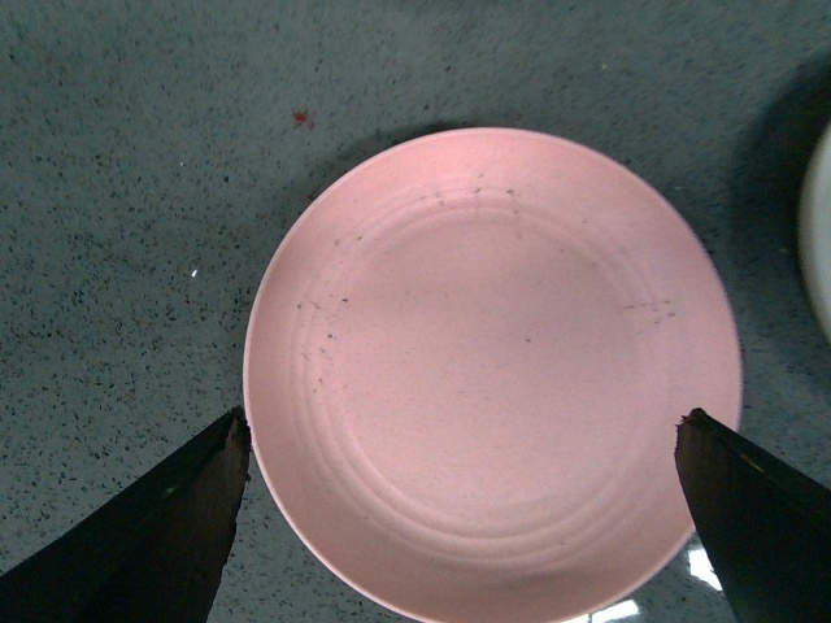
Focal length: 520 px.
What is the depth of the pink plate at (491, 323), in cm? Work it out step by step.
True span ≈ 22.5 cm
Opposite edges: (244, 375), (740, 375)
Span in pixels = 740 - 244 = 496 px
Distance = focal length · true span / span in pixels = 520 · 22.5 / 496 = 23.6 cm
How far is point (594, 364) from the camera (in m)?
0.26
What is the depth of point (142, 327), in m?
0.25
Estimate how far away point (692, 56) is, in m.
0.29
